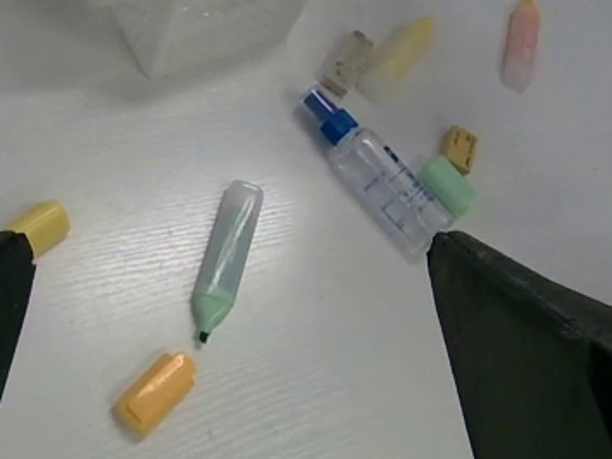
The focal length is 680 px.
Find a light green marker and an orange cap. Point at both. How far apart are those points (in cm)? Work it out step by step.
Light green marker: pixel (226, 257), depth ≈ 40.0 cm
Orange cap: pixel (157, 389), depth ≈ 35.2 cm
Difference in the image plane ≈ 7.1 cm
Depth difference = 40.0 - 35.2 = 4.8 cm
Total distance = √(difference in the image plane² + depth difference²) = √(7.1² + 4.8²) = 8.6 cm
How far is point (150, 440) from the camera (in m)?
0.35
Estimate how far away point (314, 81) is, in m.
0.49
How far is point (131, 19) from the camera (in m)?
0.42
